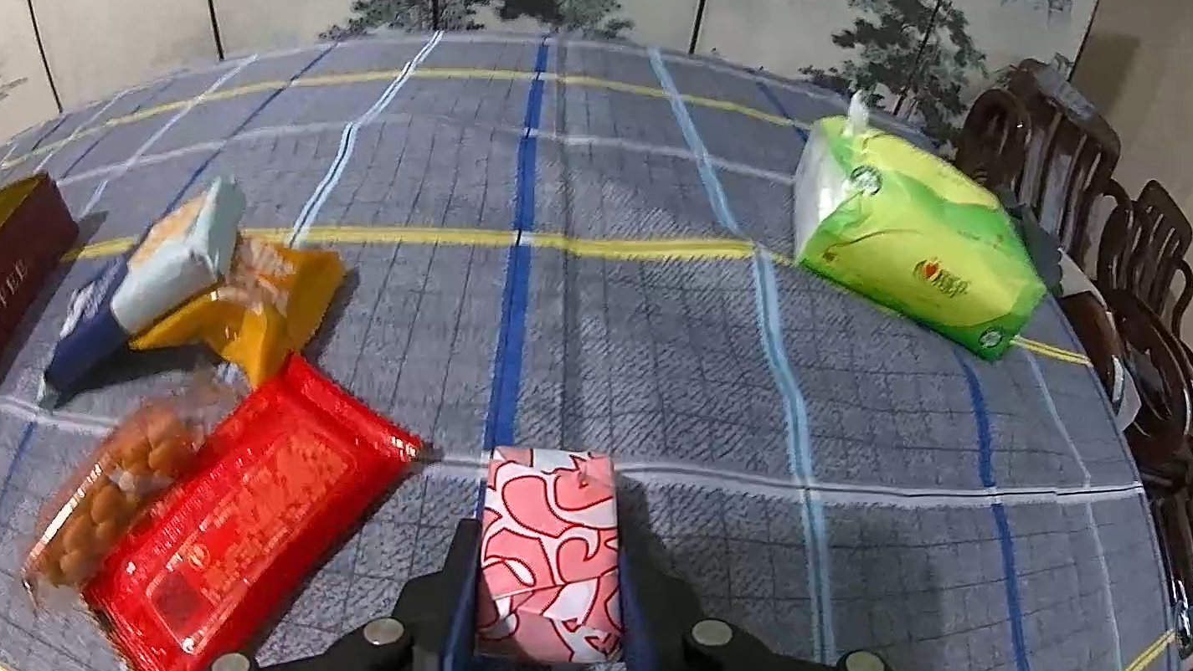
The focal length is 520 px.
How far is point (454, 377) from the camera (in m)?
0.17
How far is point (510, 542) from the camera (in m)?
0.10
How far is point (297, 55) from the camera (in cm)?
37.7
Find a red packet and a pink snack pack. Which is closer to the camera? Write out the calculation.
Red packet: at (278, 485), depth ~ 12.7 cm
Pink snack pack: at (547, 602), depth ~ 9.7 cm
Depths: 9.7 < 12.7
Closer to the camera: pink snack pack
